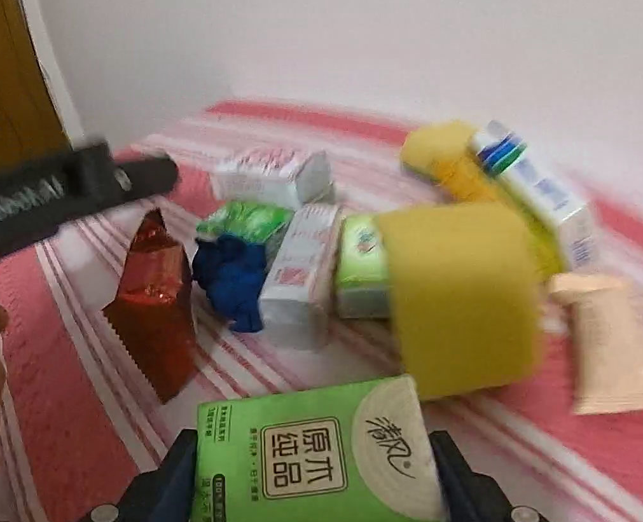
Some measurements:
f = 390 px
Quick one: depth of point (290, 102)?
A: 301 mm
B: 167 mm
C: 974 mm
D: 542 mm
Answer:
D
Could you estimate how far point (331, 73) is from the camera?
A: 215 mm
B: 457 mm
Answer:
B
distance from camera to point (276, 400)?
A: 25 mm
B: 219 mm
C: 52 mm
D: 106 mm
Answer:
D
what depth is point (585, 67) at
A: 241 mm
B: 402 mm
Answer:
A
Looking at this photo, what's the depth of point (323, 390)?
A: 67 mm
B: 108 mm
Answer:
B
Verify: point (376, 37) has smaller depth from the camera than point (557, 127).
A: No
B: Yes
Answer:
A
